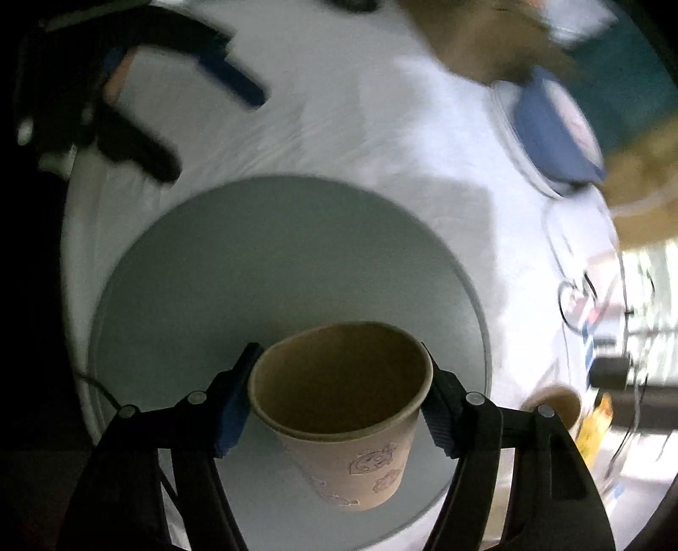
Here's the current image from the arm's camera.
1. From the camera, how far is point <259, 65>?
0.139 meters
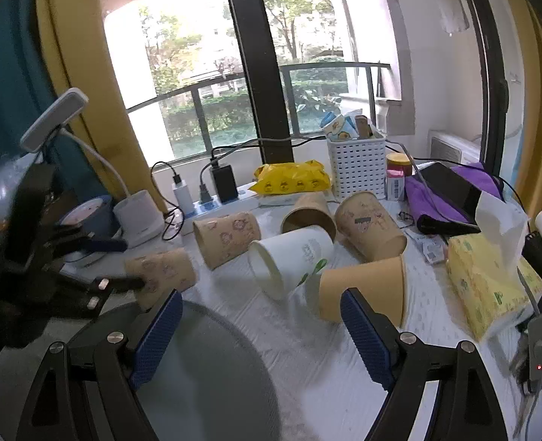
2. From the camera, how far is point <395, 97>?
1.796 meters
